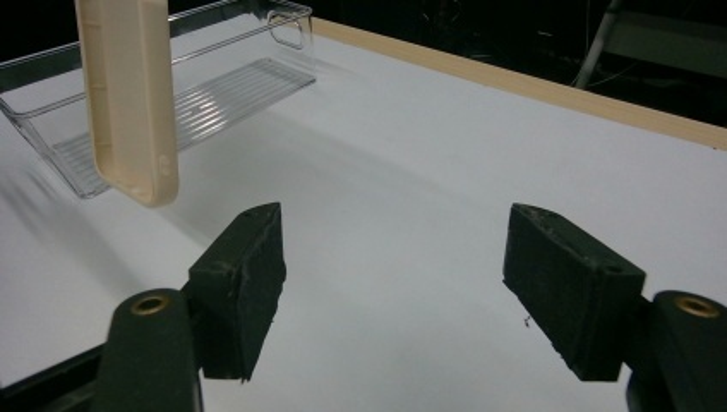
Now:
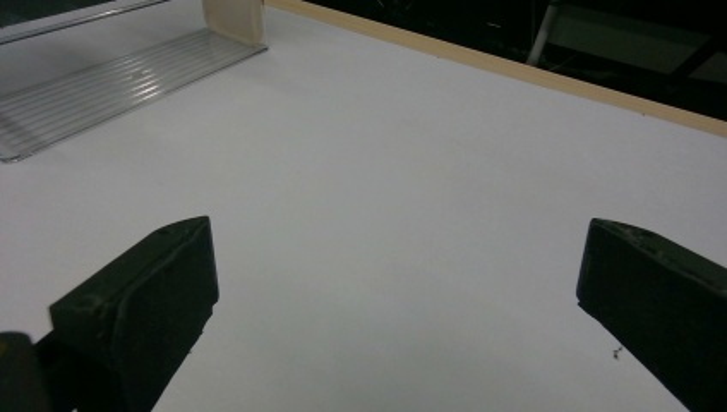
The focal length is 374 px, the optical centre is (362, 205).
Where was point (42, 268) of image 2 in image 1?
[112, 302]
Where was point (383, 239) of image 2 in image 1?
[426, 284]
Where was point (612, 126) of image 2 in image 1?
[677, 160]
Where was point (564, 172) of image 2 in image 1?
[621, 214]
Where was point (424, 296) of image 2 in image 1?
[467, 348]
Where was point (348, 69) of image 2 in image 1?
[394, 100]
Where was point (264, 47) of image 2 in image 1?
[312, 78]
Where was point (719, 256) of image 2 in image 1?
out of view
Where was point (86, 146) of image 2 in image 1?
hidden
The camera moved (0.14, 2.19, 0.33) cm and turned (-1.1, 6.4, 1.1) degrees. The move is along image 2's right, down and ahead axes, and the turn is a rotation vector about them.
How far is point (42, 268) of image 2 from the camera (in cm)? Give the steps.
Same point in image 1: (112, 302)
Lens distortion: small
With the camera's turn undone = (112, 302) rotated by (1.1, -6.4, -1.1) degrees = (50, 308)
Shift in y = 308 - 268 = 40 px
Pixels from centre = 308 - 205 = 103 px
Depth = (focal length · move down - pixels from centre · move ahead) / shift = (374 · 2.19 - 103 · 0.33) / 40 = (819.06 - 33.99) / 40 = 785.07 / 40 = 19.6 cm
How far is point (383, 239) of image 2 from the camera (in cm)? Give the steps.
Same point in image 1: (426, 284)
Lens distortion: small
With the camera's turn undone = (426, 284) rotated by (1.1, -6.4, -1.1) degrees = (385, 275)
Shift in y = 275 - 239 = 36 px
Pixels from centre = 275 - 205 = 70 px
Depth = (focal length · move down - pixels from centre · move ahead) / shift = (374 · 2.19 - 70 · 0.33) / 36 = (819.06 - 23.1) / 36 = 795.96 / 36 = 22.1 cm
